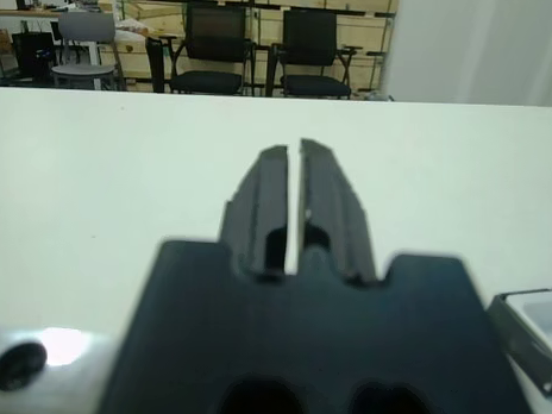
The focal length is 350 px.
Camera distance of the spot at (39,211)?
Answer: Close to 289 millimetres.
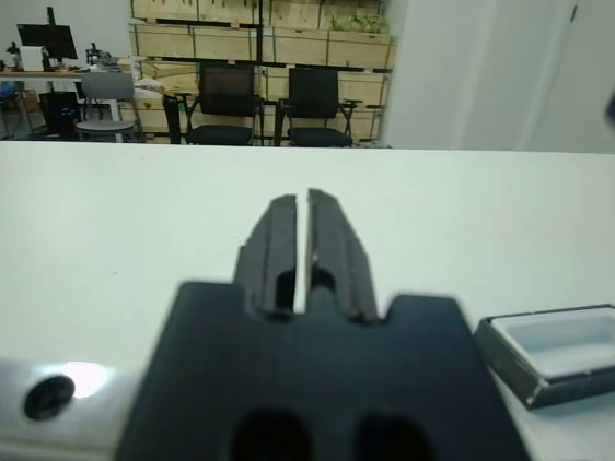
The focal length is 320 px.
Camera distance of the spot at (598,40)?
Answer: Close to 2349 millimetres.
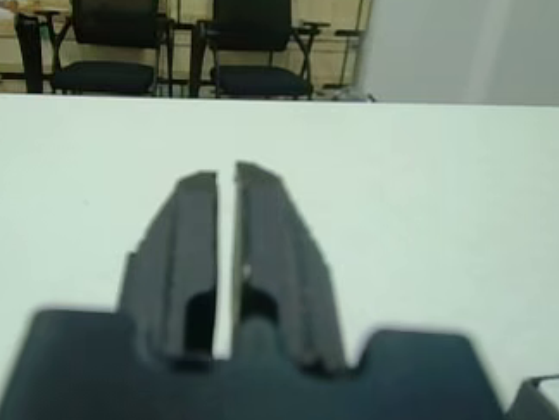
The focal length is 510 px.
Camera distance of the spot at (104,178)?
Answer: Close to 403 millimetres.
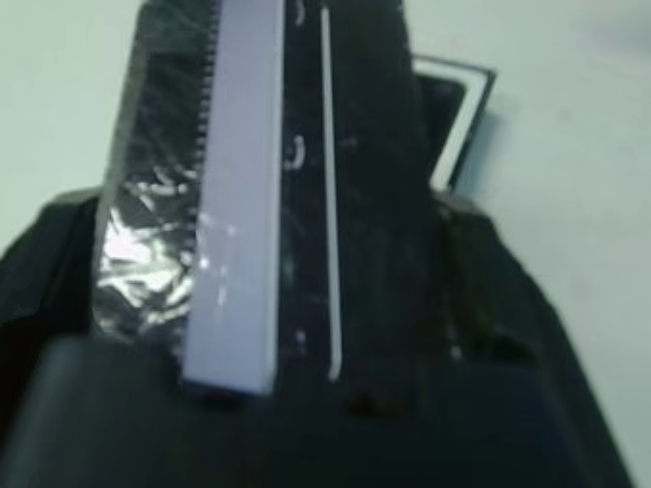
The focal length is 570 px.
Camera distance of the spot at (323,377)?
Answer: Close to 78 millimetres.
